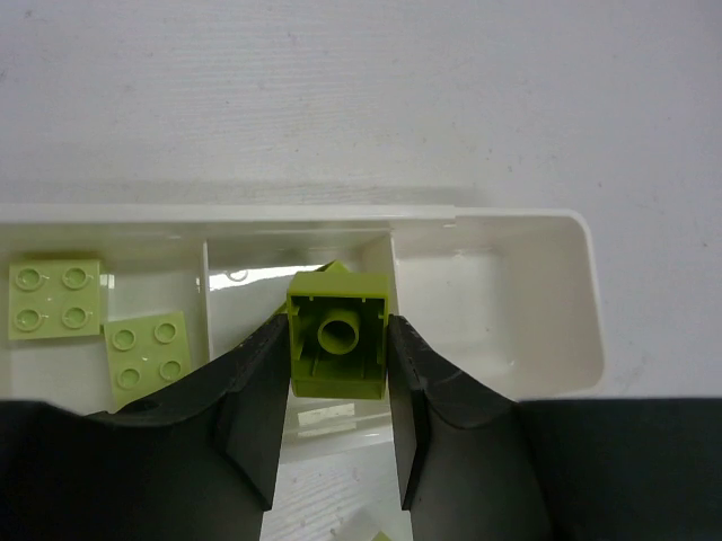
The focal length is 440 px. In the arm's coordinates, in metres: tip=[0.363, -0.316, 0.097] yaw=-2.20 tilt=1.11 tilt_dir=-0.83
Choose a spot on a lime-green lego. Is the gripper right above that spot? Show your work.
Lime-green lego: at (56, 295)
Where the gripper would land: (345, 324)
Offset right in the picture ≈ -0.100 m
Offset up in the picture ≈ 0.014 m
Picture right, in the arm's axes = (cos(yaw), sin(yaw)) = (cos(-2.20), sin(-2.20)) = (-0.589, -0.808)
Picture up, in the arm's axes = (-sin(yaw), cos(yaw)) = (0.808, -0.589)
Move = offset right × picture right + offset up × picture up = -0.100 × (-0.589, -0.808) + 0.014 × (0.808, -0.589) = (0.070, 0.073) m
New position = tip + move = (0.363, -0.316) + (0.070, 0.073) = (0.433, -0.243) m
Distance to move = √(0.070² + 0.073²) = 0.101 m
Lined up (within 0.02 m)? 0.101 ≥ 0.02, so no
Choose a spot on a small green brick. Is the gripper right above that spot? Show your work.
Small green brick: at (149, 354)
Where the gripper would land: (345, 324)
Offset right in the picture ≈ -0.066 m
Offset up in the picture ≈ -0.010 m
Picture right, in the arm's axes = (cos(yaw), sin(yaw)) = (cos(-2.20), sin(-2.20)) = (-0.589, -0.808)
Picture up, in the arm's axes = (-sin(yaw), cos(yaw)) = (0.808, -0.589)
Move = offset right × picture right + offset up × picture up = -0.066 × (-0.589, -0.808) + (-0.010) × (0.808, -0.589) = (0.031, 0.059) m
New position = tip + move = (0.363, -0.316) + (0.031, 0.059) = (0.394, -0.257) m
Distance to move = √(0.031² + 0.059²) = 0.067 m
Lined up (within 0.02 m)? 0.067 ≥ 0.02, so no
